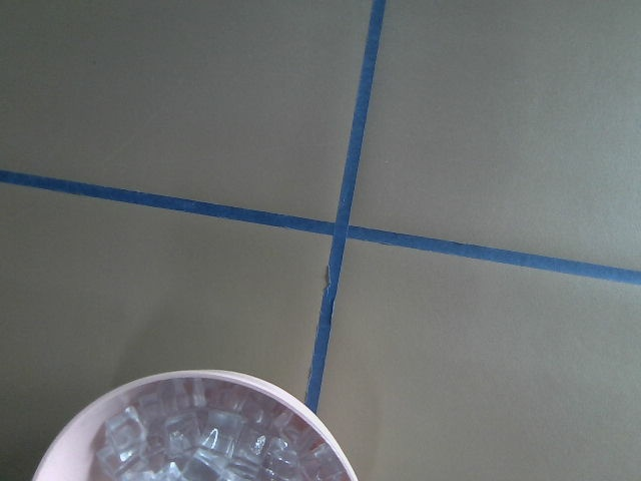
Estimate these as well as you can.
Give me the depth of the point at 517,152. About 13.9 inches from the camera.
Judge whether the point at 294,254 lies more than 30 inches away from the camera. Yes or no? No.
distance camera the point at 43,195 Maybe 14.7 inches.
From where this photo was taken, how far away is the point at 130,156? It's about 14.6 inches away.
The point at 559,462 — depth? Roughly 13.4 inches from the viewpoint.
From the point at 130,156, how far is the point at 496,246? About 11.6 inches apart.
